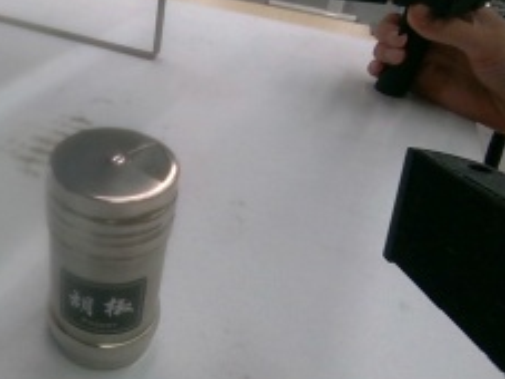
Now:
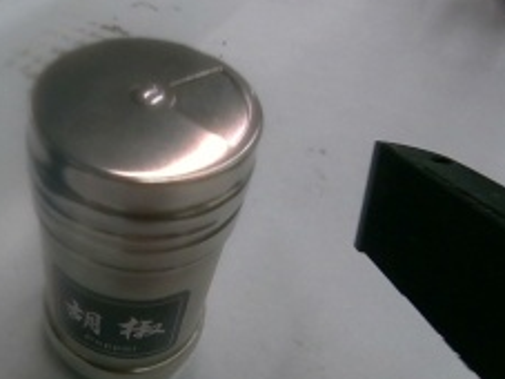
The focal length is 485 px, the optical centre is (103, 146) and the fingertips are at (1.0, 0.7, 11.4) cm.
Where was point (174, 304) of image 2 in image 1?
[138, 286]
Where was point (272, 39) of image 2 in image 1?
[202, 123]
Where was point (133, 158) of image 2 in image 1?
[108, 190]
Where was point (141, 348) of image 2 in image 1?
[119, 325]
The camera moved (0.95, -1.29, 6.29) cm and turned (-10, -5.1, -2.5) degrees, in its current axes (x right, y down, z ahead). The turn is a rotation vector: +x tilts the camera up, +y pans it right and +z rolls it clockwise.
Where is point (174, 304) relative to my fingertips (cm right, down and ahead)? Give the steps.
In image 1: (138, 286)
Lens distortion: small
Without the rotation = (138, 286) rotated by (10, 5.1, 2.5) degrees = (176, 201)
Shift in y = 201 - 304 = -103 px
Pixels from centre = 201 - 146 = 55 px
Depth = (focal length * move down - pixels from centre * move ahead) / shift = (485 * (-1.29) - 55 * 6.29) / (-103) = (-625.65 - 345.95) / (-103) = -971.6 / (-103) = 9.4 cm
Right of the camera = (x - centre x) * depth / focal length = (174 - 103) * 9.4 / 485 = 1.4 cm
Down from the camera = (y - centre y) * depth / focal length = (304 - 146) * 9.4 / 485 = 3.1 cm
From the fingertips = (right, down, depth) - fingertips = (1.4, 3.1, 9.4) - (1.0, 0.7, 11.4) = (0.4, 2.4, -2.0) cm
Is that point where the fingertips would close? maybe
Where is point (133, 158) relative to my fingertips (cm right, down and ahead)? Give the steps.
In image 1: (108, 190)
Lens distortion: small
Without the rotation = (108, 190) rotated by (10, 5.1, 2.5) degrees = (151, 106)
Shift in y = 106 - 158 = -52 px
Pixels from centre = 106 - 146 = -40 px
Depth = (focal length * move down - pixels from centre * move ahead) / shift = (485 * (-1.29) - (-40) * 6.29) / (-52) = (-625.65 - (-251.6)) / (-52) = -374.05 / (-52) = 7.2 cm
Right of the camera = (x - centre x) * depth / focal length = (133 - 103) * 7.2 / 485 = 0.4 cm
Down from the camera = (y - centre y) * depth / focal length = (158 - 146) * 7.2 / 485 = 0.2 cm
From the fingertips = (right, down, depth) - fingertips = (0.4, 0.2, 7.2) - (1.0, 0.7, 11.4) = (-0.6, -0.5, -4.2) cm
Is that point where the fingertips would close? maybe
